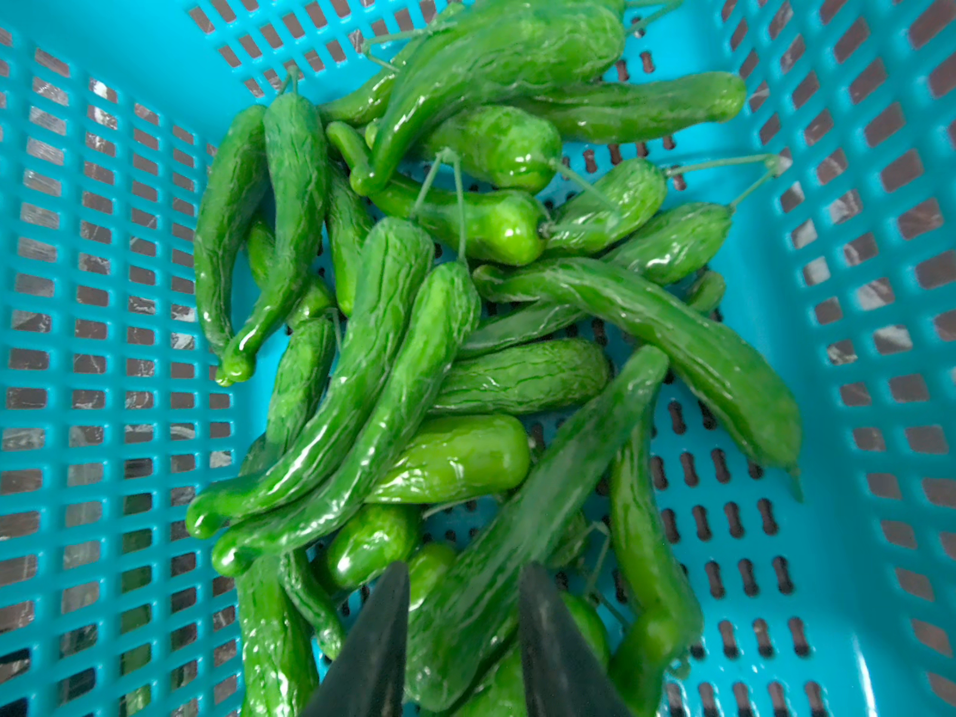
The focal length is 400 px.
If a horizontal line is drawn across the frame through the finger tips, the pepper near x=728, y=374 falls above it.
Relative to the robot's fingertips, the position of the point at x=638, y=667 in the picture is lower.
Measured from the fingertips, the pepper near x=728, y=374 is 86 mm away.
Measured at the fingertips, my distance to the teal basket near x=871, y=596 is 112 mm.
